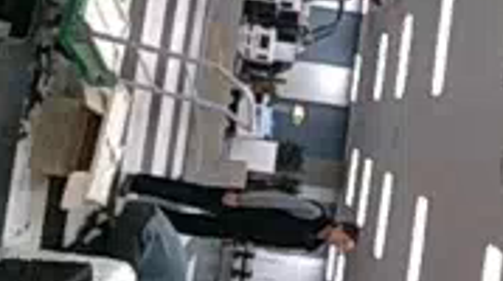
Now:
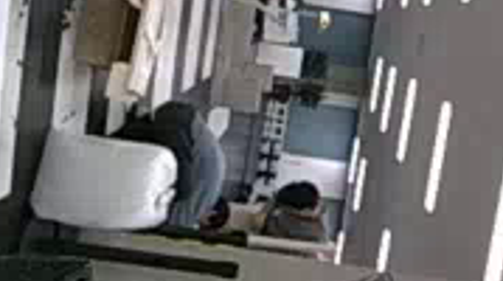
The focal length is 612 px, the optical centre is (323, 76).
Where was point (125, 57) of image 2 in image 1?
[84, 166]
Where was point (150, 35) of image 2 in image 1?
[113, 141]
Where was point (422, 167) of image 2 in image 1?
[401, 264]
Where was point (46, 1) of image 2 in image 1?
[0, 112]
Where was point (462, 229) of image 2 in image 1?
out of view
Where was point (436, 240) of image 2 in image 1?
out of view
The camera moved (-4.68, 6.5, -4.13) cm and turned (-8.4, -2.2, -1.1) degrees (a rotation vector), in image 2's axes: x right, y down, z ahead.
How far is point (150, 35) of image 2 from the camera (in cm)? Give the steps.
In image 1: (113, 141)
Lens distortion: small
Corrected for the turn = (113, 141) rotated by (8.4, 2.2, 1.1) degrees = (139, 47)
Shift in y = 47 - 35 = 12 px
Pixels from centre = 47 - 76 = -29 px
Depth = (focal length · move down - pixels from centre · move ahead) / shift = (612 · 6.5 - (-29) · (-4.13)) / 12 = (3978 - 119.77) / 12 = 3858.23 / 12 = 321.5 cm
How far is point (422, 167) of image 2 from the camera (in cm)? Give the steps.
In image 1: (401, 264)
Lens distortion: small
Corrected for the turn = (401, 264) rotated by (8.4, 2.2, 1.1) degrees = (419, 172)
Shift in y = 172 - 167 = 5 px, too small to triangulate
Estimated depth ≈ 750.7 cm
